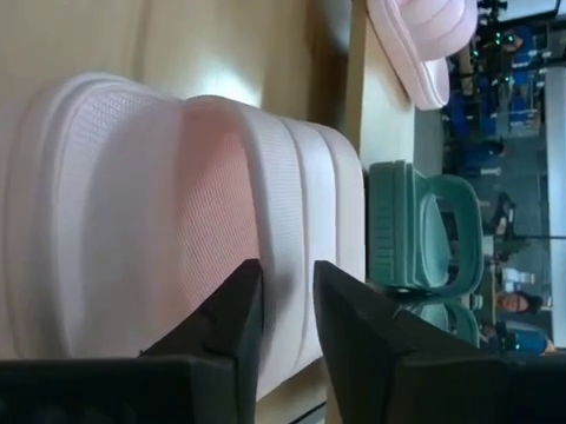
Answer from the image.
Distance, point (65, 179) to point (372, 81)?
a: 258 millimetres b: 148 millimetres
a
How far into the scene is point (364, 332), counting from the camera?
a: 35 millimetres b: 72 millimetres
b
Tell me the distance from the viewpoint to point (65, 179).
a: 73 millimetres b: 34 millimetres c: 7 millimetres d: 16 millimetres
a
depth of point (372, 81)
a: 289 millimetres b: 143 millimetres
a
Need depth of point (535, 137) from the camera.
a: 3773 millimetres b: 2264 millimetres
a
